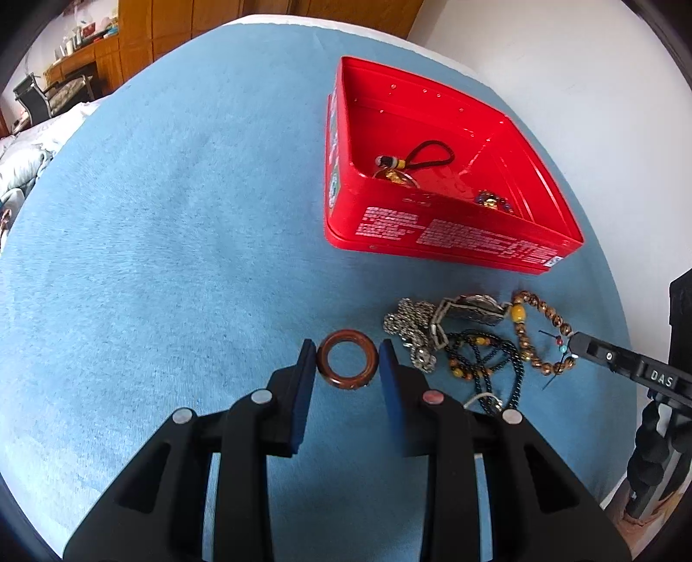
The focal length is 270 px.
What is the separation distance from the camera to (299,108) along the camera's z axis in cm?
25.6

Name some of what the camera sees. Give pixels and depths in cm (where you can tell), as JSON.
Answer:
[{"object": "brown wooden ring", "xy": [347, 359]}, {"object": "blue cloth", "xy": [173, 216], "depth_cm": 16.2}]

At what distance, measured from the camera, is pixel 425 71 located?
18.76 inches

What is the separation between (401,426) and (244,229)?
15.7cm

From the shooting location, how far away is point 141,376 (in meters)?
0.11

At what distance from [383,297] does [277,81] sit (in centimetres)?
33.5

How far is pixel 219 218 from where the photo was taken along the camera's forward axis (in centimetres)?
17.1

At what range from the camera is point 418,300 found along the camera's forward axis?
7.23 inches

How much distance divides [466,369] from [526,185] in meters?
0.26

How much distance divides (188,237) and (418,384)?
0.17 m

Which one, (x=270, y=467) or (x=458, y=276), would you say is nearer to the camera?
(x=270, y=467)

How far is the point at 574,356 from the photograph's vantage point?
0.16 metres

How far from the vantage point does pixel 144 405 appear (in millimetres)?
107

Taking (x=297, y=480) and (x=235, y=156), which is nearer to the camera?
(x=297, y=480)

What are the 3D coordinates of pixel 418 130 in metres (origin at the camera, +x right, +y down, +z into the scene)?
(0.089, -0.201, 0.292)

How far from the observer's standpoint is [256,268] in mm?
163

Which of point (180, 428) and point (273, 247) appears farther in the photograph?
point (273, 247)

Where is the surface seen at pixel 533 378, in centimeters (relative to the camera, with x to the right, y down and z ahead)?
(15.9, 7.8, 18.2)
